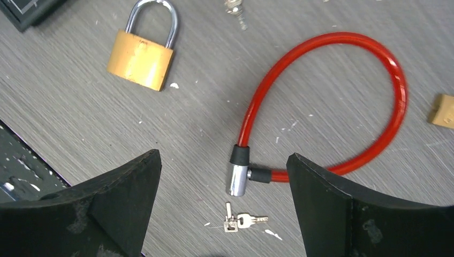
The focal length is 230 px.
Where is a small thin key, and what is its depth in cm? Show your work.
Location: (246, 219)
Opposite edges: (237, 221), (267, 221)
Apparent size = 267 - 237 = 30 px
True size ≈ 4.0 cm
Depth = focal length * true size / apparent size = 230 * 4.0 / 30 = 30.7 cm
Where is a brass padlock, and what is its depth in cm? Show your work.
Location: (141, 58)
Opposite edges: (118, 31), (171, 48)
Apparent size = sqrt((171 - 118)^2 + (48 - 31)^2) = 56 px
True size ≈ 6.2 cm
Depth = focal length * true size / apparent size = 230 * 6.2 / 56 = 25.5 cm
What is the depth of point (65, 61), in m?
0.278
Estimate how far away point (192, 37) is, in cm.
27.3
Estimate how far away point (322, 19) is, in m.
0.270
